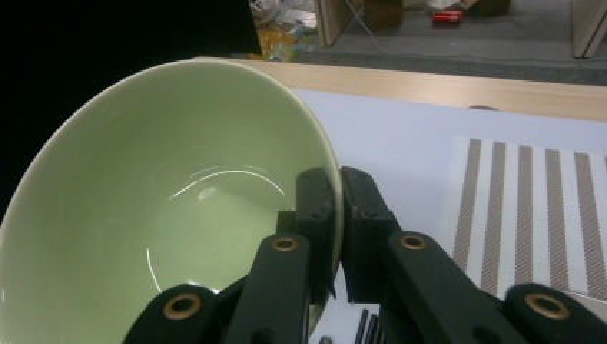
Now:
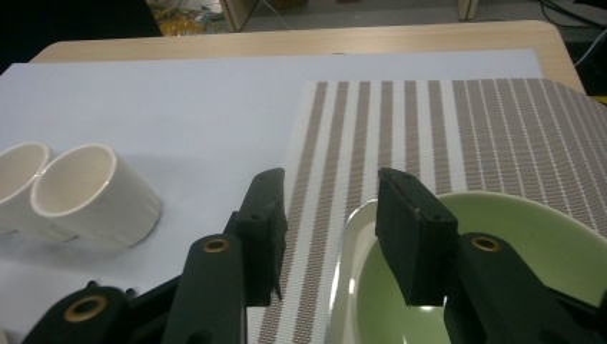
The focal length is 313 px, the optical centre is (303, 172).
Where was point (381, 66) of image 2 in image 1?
[543, 131]
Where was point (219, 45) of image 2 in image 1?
[354, 79]
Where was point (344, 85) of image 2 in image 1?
[500, 146]
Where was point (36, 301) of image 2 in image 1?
hidden
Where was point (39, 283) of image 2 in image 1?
hidden
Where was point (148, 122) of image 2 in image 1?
hidden
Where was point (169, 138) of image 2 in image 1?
hidden
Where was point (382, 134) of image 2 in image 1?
[552, 210]
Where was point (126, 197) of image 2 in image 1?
hidden
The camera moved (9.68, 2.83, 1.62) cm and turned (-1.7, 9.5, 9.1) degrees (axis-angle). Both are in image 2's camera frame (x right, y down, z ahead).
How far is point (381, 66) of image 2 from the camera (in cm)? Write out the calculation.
In image 1: (543, 131)
Lens distortion: small
Without the rotation = (543, 131) rotated by (1.7, -9.5, -9.1) degrees = (462, 96)
Shift in x = 462 - 381 = 81 px
Pixels from centre = 462 - 303 = 159 px
Depth = (focal length * move right - pixels from centre * move ahead) / shift = (313 * 9.68 - 159 * 1.62) / 81 = (3029.84 - 257.58) / 81 = 2772.26 / 81 = 34.2 cm
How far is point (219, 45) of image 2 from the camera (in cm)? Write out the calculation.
In image 1: (354, 79)
Lens distortion: small
Without the rotation = (354, 79) rotated by (1.7, -9.5, -9.1) degrees = (286, 67)
Shift in x = 286 - 219 = 67 px
Pixels from centre = 286 - 303 = -17 px
Depth = (focal length * move right - pixels from centre * move ahead) / shift = (313 * 9.68 - (-17) * 1.62) / 67 = (3029.84 - (-27.54)) / 67 = 3057.38 / 67 = 45.6 cm
